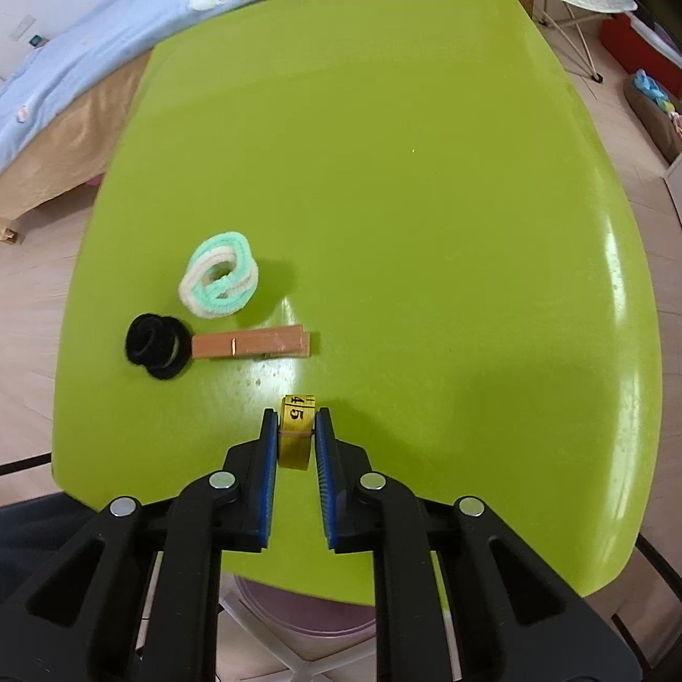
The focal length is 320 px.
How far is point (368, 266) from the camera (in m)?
0.15
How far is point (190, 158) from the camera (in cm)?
20.8
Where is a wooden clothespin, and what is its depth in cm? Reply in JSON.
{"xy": [250, 343], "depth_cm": 15.4}
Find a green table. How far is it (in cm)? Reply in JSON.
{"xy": [425, 210], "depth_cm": 15.0}
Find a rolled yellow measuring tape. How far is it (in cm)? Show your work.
Location: (297, 433)
Opposite edges: (294, 469), (298, 395)
Size in the image = √((298 − 294)² + (469 − 395)²) = 74 px
True size ≈ 2.9 cm
Distance = focal length × true size ÷ size in the image = 320 × 2.9 ÷ 74 = 12.5 cm
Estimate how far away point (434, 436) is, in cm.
13.2
